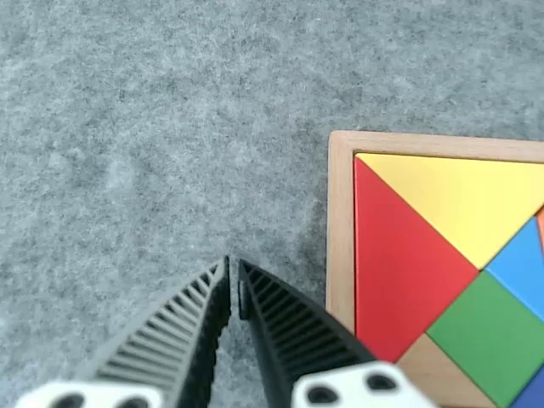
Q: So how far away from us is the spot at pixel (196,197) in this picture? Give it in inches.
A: ~6.6 in
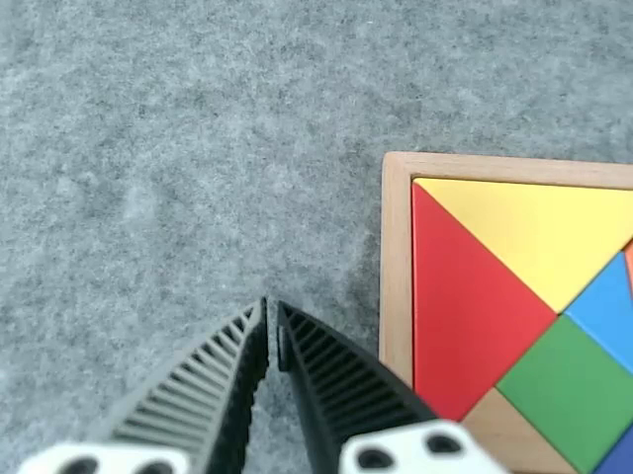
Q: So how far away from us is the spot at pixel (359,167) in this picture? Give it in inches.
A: ~6.8 in
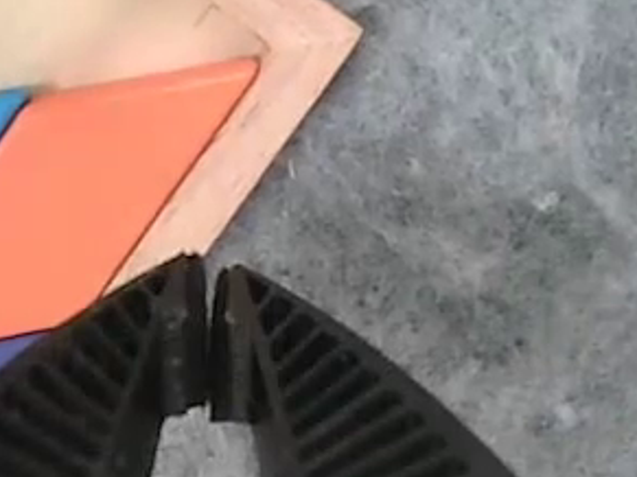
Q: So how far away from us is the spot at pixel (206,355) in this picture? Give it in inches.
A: ~5.1 in
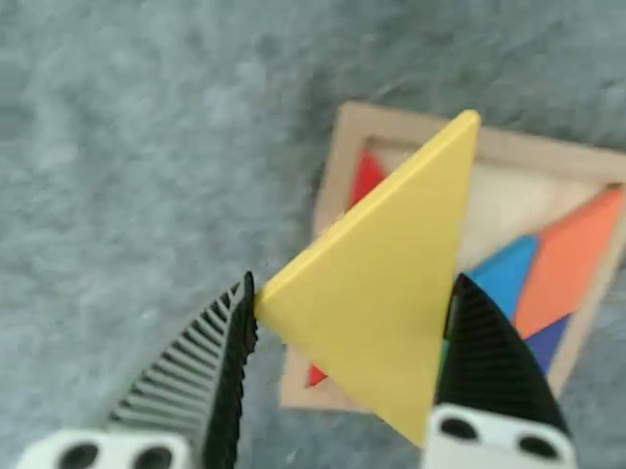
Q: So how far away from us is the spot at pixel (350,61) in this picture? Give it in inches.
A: ~6.0 in
